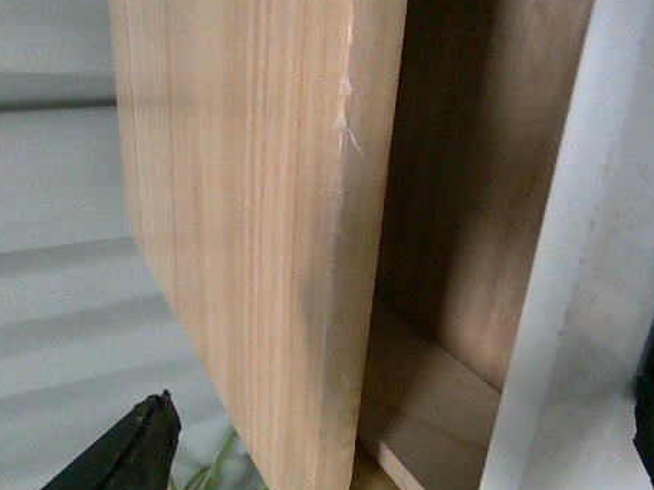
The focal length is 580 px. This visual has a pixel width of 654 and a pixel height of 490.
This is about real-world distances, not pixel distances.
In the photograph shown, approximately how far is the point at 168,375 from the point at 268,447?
34.5 cm

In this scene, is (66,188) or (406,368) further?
(66,188)

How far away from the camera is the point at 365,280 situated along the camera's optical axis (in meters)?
0.124

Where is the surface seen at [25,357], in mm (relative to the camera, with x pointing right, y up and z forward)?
(-222, -83, 421)

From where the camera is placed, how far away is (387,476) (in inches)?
6.79

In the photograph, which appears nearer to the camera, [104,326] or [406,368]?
[406,368]

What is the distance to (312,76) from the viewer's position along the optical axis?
0.386 ft

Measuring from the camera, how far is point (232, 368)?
0.197 meters

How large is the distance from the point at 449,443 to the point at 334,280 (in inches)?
3.16

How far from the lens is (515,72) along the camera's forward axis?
0.173 metres

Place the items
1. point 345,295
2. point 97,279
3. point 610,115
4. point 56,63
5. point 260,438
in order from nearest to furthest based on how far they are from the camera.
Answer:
1. point 610,115
2. point 345,295
3. point 260,438
4. point 56,63
5. point 97,279

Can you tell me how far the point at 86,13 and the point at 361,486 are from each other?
323 millimetres

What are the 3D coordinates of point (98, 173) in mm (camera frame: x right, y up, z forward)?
(-153, 48, 388)

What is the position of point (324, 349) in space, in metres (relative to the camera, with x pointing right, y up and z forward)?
(-0.001, -0.024, 0.130)

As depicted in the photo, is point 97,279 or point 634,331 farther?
point 97,279

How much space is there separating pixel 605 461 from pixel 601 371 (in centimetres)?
2.4

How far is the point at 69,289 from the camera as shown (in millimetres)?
425

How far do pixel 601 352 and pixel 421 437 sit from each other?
0.321ft

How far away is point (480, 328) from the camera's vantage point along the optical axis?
200mm

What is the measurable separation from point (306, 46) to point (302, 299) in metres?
0.056

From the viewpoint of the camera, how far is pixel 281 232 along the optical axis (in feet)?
0.467

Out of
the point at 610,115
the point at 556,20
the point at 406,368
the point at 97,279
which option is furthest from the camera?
the point at 97,279

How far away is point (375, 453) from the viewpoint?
0.576ft
